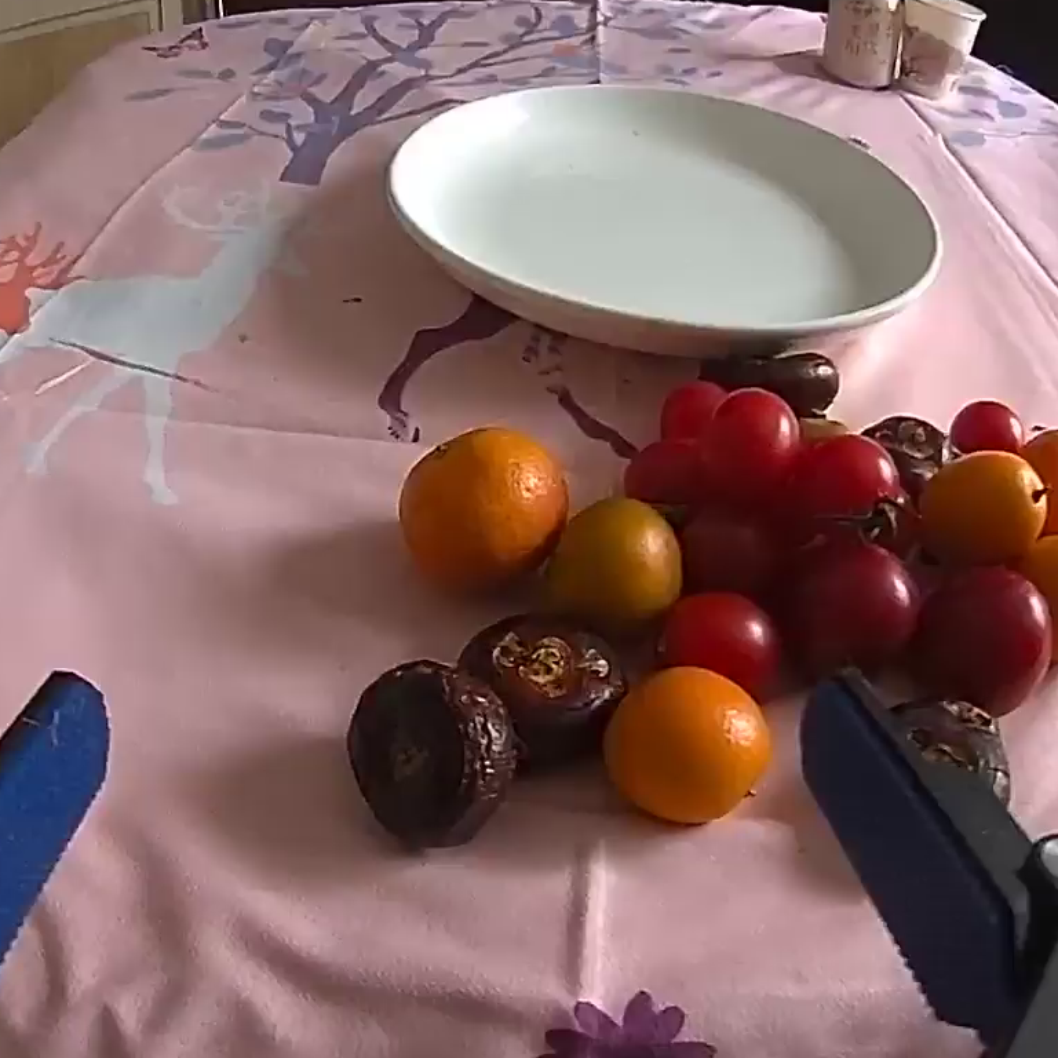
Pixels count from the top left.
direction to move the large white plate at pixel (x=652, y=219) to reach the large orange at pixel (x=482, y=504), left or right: left
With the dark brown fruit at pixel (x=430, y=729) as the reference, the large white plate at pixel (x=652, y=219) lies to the right in the picture.
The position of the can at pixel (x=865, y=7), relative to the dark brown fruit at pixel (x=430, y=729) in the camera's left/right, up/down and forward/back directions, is 34.0 centimeters to the right, 41.6 centimeters up and 38.9 centimeters forward.
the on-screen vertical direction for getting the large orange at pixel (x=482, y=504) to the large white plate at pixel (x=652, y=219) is up
